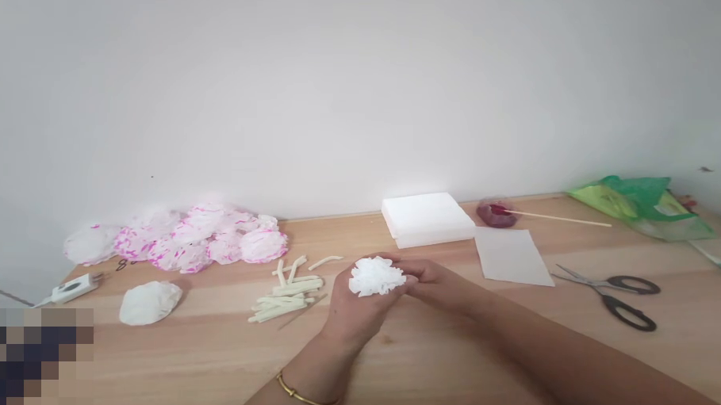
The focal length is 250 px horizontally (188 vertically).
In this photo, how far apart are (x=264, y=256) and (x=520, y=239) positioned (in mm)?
458

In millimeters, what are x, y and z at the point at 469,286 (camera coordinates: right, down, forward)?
(125, 128, 327)

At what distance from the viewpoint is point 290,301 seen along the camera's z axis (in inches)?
15.59

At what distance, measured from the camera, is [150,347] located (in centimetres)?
37.1

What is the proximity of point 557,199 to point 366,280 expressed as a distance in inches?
19.74

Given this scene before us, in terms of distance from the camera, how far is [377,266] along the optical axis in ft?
0.951

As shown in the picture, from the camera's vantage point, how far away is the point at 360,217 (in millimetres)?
547

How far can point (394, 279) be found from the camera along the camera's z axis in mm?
281

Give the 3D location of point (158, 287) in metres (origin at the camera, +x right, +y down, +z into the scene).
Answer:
(-0.322, 0.179, 0.388)

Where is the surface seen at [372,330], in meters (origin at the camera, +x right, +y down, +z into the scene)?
(0.010, 0.175, 0.286)

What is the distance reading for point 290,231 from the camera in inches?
20.45

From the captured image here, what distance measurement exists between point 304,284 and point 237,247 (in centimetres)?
15.5

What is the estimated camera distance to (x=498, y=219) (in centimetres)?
50.3

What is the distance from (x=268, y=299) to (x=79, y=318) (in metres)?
0.348

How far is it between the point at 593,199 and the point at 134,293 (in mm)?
838

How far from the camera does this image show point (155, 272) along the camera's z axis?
0.473 meters

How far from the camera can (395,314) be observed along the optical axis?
397mm

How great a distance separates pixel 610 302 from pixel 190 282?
2.132 feet
